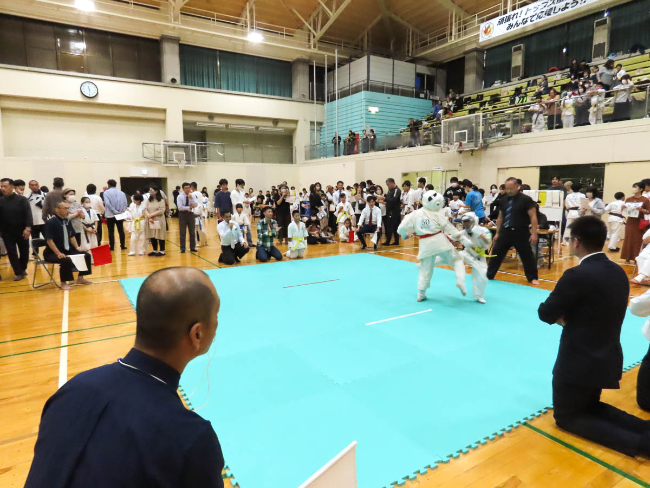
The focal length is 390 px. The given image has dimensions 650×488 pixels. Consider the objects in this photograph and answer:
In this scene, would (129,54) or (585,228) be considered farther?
(129,54)

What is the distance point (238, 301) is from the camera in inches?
224

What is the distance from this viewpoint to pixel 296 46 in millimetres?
23047

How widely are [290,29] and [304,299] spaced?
21.9 m

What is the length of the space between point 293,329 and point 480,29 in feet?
52.4

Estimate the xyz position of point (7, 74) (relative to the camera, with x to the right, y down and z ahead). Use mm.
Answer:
(-14015, -7492, 17281)

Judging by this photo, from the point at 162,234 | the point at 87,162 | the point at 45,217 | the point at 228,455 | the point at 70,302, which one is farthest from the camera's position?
the point at 87,162

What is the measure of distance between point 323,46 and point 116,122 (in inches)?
496

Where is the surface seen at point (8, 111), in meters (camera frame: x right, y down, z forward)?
(-14.52, -6.09, 18.00)

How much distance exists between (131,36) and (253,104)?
6942 millimetres

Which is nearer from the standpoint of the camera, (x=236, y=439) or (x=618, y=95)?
(x=236, y=439)

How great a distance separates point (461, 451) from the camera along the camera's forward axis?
8.15ft

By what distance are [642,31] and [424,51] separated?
996 centimetres

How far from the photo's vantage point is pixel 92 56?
63.7 feet

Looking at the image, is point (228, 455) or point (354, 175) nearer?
point (228, 455)

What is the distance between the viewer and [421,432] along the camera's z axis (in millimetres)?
2652

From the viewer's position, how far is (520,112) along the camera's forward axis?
43.2 feet

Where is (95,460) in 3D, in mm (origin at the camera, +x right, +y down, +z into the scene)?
(-519, 489, 886)

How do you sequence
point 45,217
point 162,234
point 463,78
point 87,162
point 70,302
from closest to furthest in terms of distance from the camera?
point 70,302
point 45,217
point 162,234
point 87,162
point 463,78

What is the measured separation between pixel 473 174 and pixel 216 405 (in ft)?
46.3

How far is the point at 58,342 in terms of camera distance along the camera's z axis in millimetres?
4281

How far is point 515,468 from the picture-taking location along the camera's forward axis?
2346mm

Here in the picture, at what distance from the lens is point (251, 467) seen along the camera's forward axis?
2.34m
